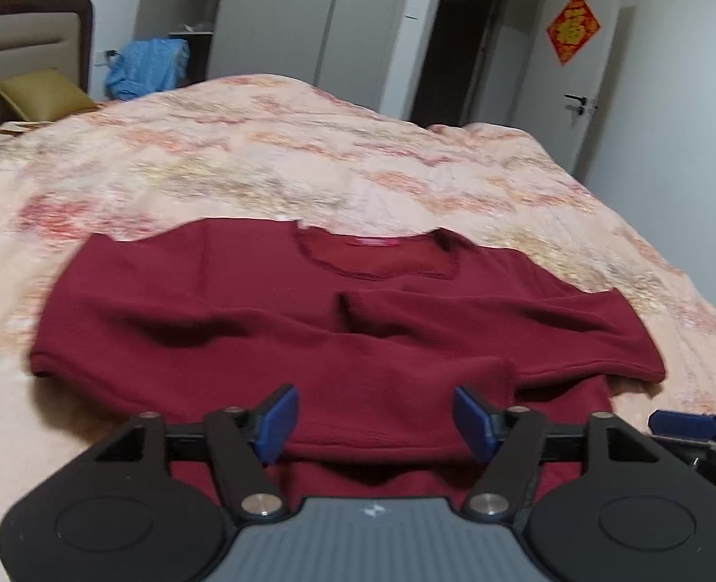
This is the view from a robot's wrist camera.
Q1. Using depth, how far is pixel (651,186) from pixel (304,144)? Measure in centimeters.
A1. 194.0 centimeters.

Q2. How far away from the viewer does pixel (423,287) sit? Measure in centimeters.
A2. 34.9 centimeters.

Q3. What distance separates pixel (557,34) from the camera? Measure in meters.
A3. 1.927 meters.

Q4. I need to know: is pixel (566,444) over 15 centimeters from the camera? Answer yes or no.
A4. No.

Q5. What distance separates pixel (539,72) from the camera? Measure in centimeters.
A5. 216.2 centimeters.

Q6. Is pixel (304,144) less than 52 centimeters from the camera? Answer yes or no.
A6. No.

